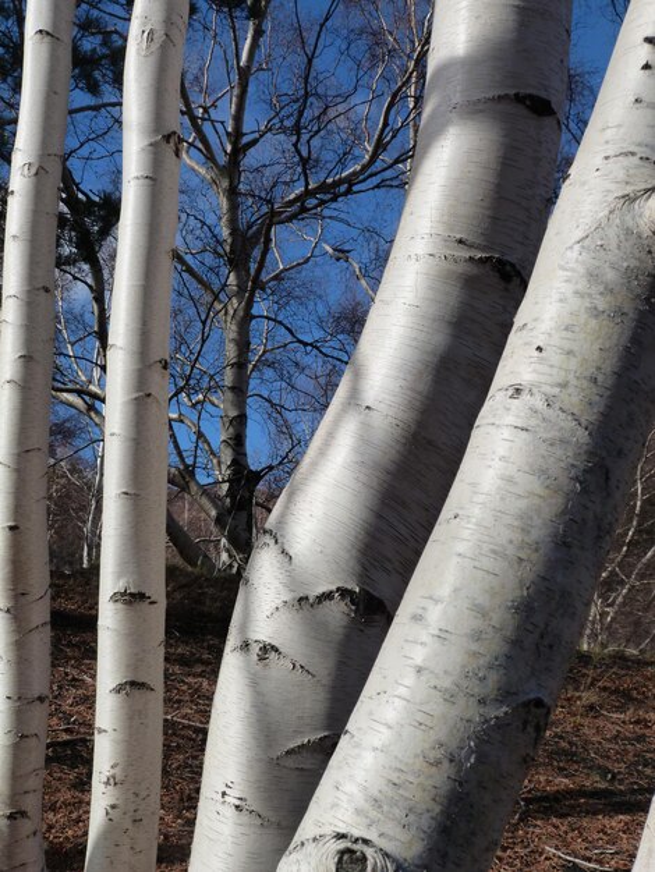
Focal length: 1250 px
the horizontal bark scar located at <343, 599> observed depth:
1172 mm
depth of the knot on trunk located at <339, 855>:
975 mm
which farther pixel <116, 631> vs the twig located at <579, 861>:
the twig located at <579, 861>
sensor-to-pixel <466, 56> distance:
1270 mm
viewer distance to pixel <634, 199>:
1036 mm
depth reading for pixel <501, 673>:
981 mm
